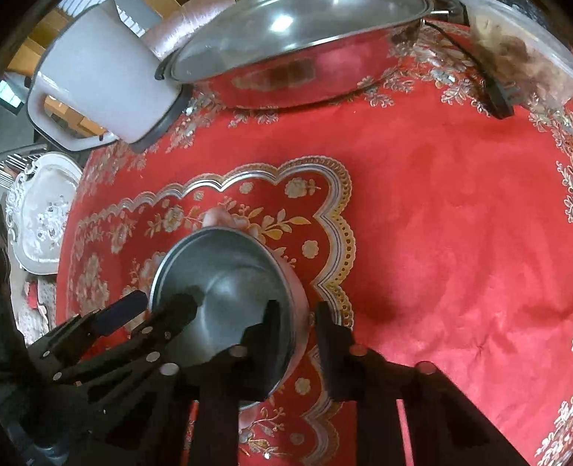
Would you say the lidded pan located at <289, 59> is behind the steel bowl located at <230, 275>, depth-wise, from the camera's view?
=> No
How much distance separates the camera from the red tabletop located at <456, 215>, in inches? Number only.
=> 4.6
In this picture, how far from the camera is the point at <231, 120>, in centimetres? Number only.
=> 21.7
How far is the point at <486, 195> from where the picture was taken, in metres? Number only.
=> 0.111
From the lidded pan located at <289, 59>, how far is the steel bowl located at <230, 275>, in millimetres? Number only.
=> 143
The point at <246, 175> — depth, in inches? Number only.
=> 7.3
